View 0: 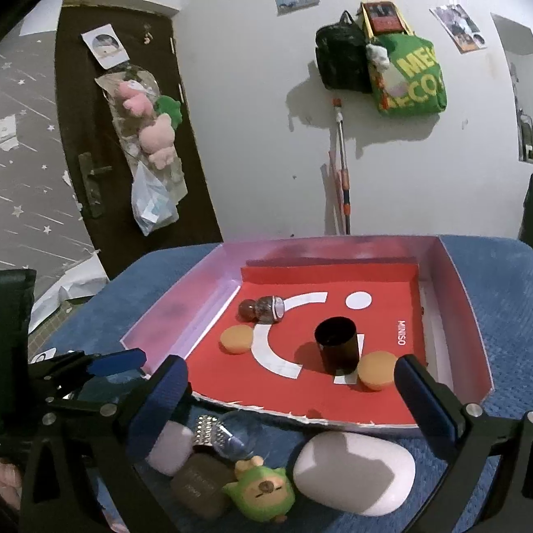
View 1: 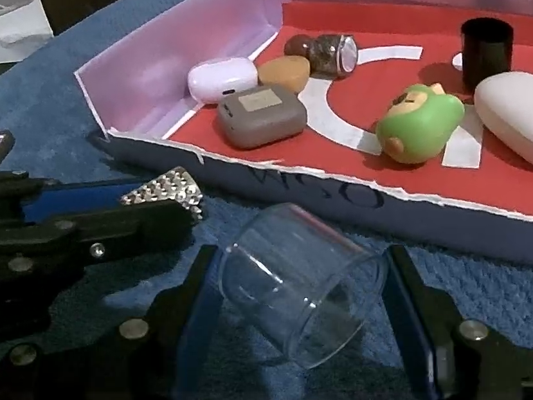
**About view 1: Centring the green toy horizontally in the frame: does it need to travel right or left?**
left

